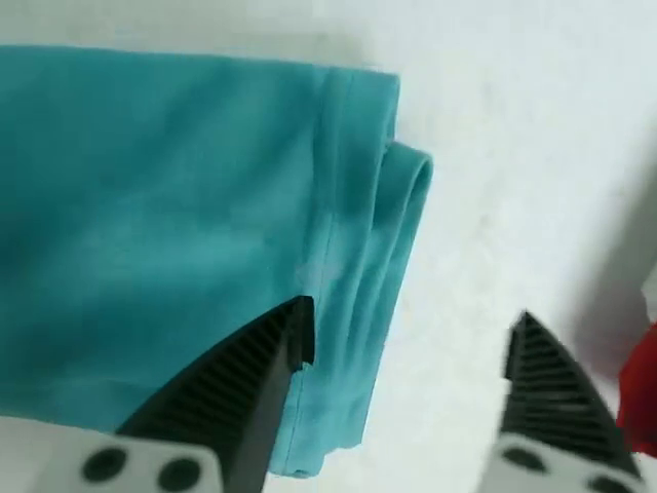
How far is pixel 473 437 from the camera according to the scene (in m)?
0.192

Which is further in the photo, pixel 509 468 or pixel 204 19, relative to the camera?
pixel 204 19

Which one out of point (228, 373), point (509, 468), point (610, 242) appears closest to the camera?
point (509, 468)

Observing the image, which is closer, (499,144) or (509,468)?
(509,468)

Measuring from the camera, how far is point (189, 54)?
14.2cm

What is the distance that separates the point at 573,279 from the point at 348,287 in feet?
0.275

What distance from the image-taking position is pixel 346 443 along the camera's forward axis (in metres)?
0.184

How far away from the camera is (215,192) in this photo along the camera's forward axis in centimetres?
15.0

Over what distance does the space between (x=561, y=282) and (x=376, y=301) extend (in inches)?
2.71

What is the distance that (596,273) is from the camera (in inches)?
6.64

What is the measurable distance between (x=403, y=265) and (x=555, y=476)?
97mm

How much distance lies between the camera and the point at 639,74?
0.149 m

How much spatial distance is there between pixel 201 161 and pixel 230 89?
0.024m

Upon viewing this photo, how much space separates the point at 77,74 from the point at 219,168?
0.167ft

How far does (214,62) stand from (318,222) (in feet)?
0.191

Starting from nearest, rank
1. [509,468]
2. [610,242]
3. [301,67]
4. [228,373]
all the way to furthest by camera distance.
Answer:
[509,468], [228,373], [301,67], [610,242]

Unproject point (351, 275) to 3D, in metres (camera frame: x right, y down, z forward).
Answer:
(0.004, 0.010, 0.154)

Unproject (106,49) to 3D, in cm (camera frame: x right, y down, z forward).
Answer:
(-7.2, -6.1, 14.3)

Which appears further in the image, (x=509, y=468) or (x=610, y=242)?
(x=610, y=242)

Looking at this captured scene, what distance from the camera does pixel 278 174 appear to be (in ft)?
0.487

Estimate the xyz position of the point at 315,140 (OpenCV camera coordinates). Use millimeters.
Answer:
(-7, -33, 144)

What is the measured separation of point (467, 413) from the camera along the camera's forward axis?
0.189 m

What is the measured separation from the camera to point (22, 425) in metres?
0.200
